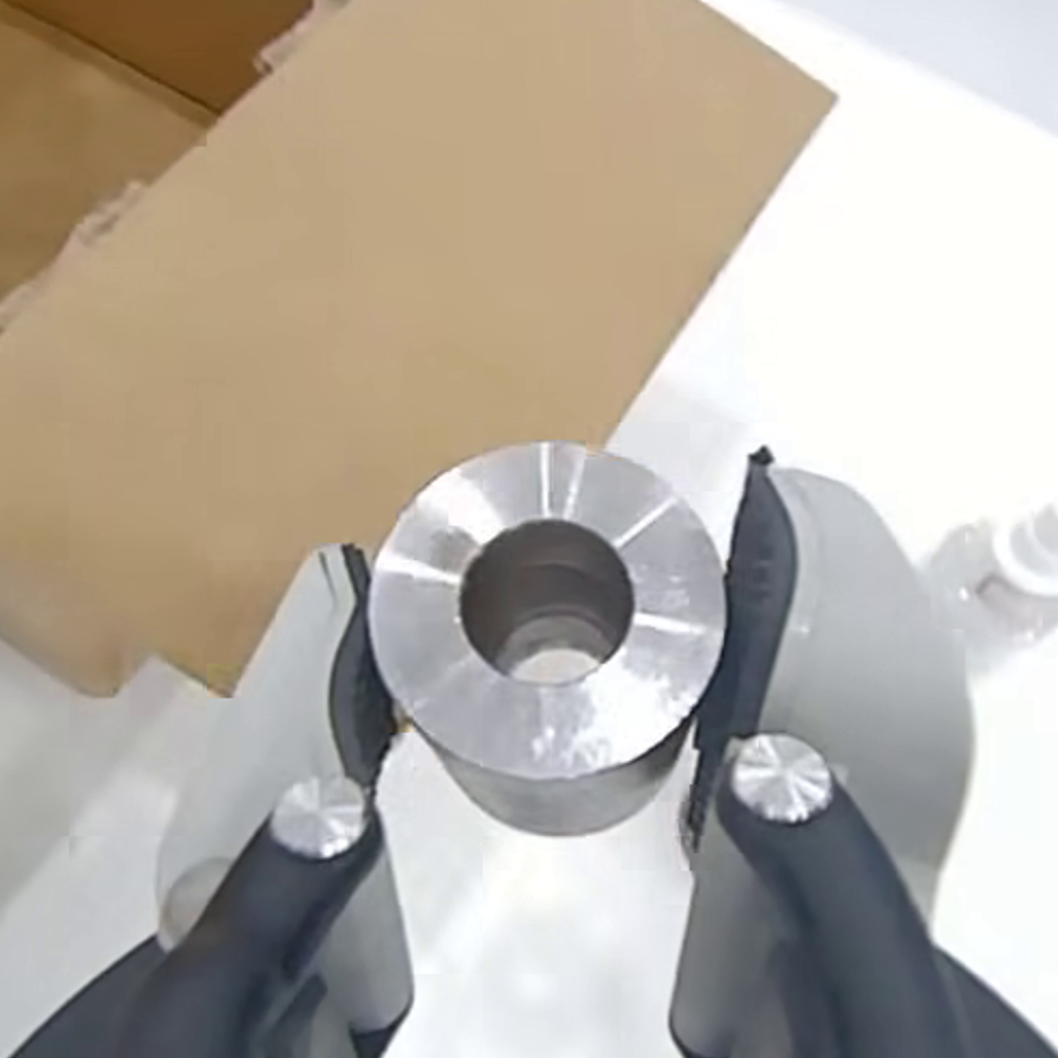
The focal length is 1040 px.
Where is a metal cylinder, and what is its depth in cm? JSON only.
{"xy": [548, 597], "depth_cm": 11.7}
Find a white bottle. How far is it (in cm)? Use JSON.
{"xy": [998, 582], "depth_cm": 26.8}
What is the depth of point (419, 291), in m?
0.234
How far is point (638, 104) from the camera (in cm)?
26.3
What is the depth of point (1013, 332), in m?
0.438
